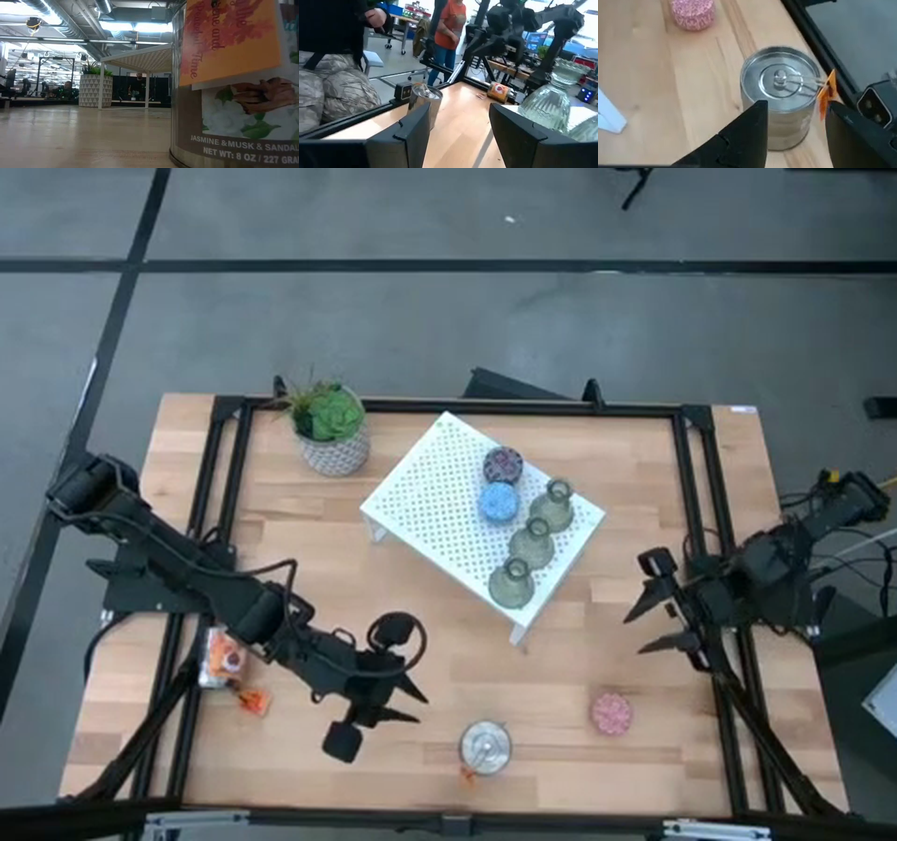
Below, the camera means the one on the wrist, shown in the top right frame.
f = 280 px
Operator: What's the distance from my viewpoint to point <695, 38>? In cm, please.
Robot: Around 41.1cm.
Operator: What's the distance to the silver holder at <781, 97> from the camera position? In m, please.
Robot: Roughly 0.251m from the viewpoint.
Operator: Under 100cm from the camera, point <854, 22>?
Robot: no
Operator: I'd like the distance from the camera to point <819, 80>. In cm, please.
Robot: Depth: 25.6cm.
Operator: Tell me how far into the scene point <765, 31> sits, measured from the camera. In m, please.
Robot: 0.415m from the camera.
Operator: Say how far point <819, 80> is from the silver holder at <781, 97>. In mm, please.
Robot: About 41mm, straight-line.
